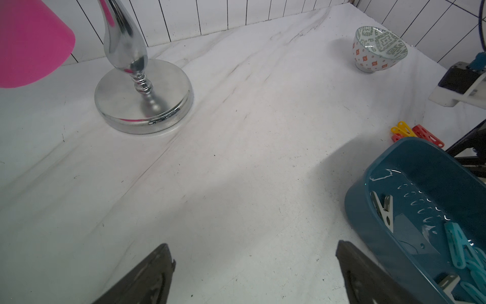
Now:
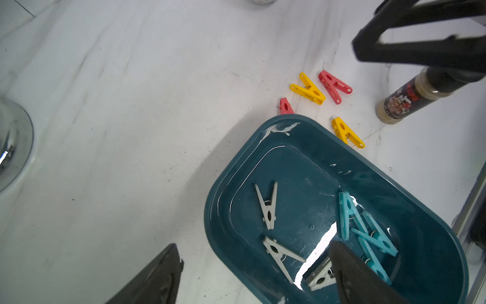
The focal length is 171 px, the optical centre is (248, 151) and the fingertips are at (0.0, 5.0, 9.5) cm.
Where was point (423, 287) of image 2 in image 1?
out of view
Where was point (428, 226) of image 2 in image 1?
out of view
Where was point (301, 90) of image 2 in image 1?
[402, 132]
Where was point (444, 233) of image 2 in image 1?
out of view
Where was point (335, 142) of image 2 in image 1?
[459, 167]
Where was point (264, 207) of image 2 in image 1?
[382, 212]
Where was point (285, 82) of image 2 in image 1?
[386, 124]
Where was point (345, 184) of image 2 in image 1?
[452, 216]
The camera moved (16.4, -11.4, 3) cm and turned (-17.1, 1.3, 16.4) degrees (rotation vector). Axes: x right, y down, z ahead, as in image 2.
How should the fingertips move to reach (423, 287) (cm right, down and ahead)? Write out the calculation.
In image 1: out of view, so can't triangulate
Estimated depth ≈ 18.4 cm
Right of the camera ≈ 18.9 cm
Down from the camera ≈ 13.8 cm
From the fingertips = (right, down, depth) - fingertips = (18.9, 13.8, 18.4) - (0.0, 5.0, 9.5) = (18.9, 8.8, 8.9) cm
Between the fingers? no
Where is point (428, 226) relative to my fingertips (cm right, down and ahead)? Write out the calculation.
In image 1: out of view, so can't triangulate
Estimated depth ≈ 17.6 cm
Right of the camera ≈ 18.6 cm
Down from the camera ≈ 7.2 cm
From the fingertips = (right, down, depth) - fingertips = (18.6, 7.2, 17.6) - (0.0, 5.0, 9.5) = (18.6, 2.2, 8.1) cm
Between the fingers? no
